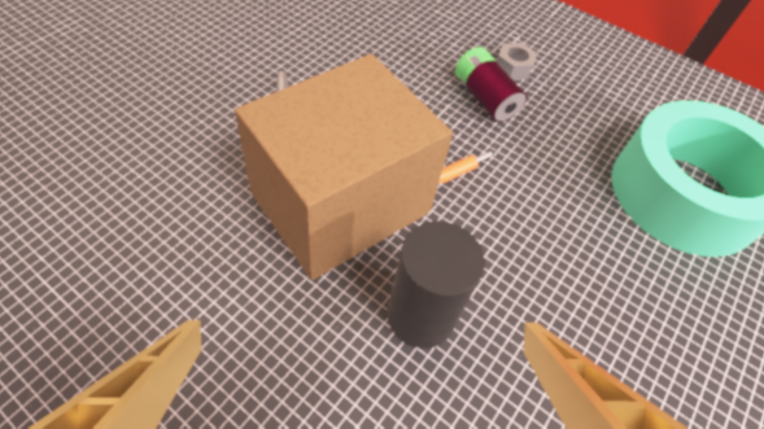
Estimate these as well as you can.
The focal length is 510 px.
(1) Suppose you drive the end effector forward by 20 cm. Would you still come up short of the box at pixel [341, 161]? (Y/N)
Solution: N
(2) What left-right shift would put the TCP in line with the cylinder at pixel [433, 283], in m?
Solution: 0.036 m to the right
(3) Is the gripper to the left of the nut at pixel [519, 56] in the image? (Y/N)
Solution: Y
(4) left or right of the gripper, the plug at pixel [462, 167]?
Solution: right
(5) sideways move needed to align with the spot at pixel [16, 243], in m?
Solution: 0.234 m to the left
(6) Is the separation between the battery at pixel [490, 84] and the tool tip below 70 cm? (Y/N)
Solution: Y
